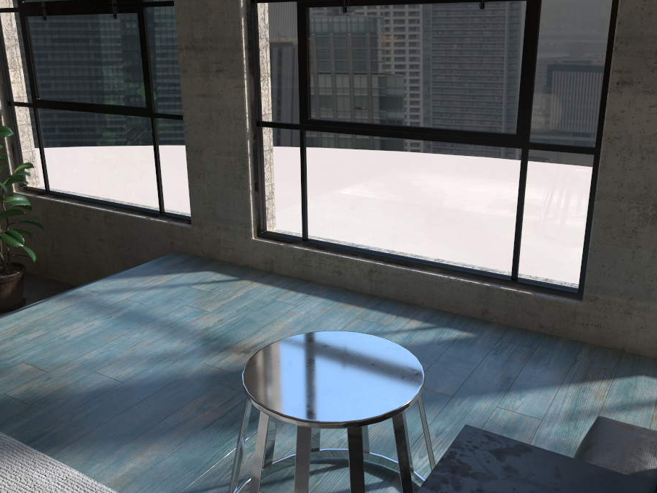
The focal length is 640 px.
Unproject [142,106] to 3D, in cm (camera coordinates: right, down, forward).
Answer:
(-113, -85, 390)

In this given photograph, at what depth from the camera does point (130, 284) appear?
345 cm

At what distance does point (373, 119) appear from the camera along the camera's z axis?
122 inches

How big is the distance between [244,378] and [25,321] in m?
1.90

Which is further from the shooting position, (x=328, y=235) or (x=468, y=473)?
(x=328, y=235)

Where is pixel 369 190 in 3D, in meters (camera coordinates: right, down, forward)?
(0.20, -0.28, 3.21)

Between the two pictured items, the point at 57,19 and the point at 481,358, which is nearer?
the point at 481,358

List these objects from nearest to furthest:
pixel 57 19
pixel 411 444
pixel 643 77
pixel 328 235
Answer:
pixel 411 444 → pixel 643 77 → pixel 328 235 → pixel 57 19

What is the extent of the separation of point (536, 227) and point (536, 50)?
0.75 metres

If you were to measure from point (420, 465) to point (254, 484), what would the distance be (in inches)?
27.1

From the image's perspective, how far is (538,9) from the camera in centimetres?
255

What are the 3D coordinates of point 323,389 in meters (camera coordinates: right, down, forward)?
(-0.01, 0.33, 1.51)

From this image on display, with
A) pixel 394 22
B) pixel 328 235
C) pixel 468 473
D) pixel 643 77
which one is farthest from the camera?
pixel 328 235

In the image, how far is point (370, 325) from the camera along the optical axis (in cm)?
294

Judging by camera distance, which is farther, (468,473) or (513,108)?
(513,108)

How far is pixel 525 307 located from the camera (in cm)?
286

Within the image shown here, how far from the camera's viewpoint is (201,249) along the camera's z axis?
3862 millimetres

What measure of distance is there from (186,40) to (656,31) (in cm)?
231

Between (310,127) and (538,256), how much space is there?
1.29 m

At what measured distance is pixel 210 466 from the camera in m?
2.00

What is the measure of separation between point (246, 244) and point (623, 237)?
77.9 inches

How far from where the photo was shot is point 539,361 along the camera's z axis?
2601mm

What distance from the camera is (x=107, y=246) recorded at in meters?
4.34
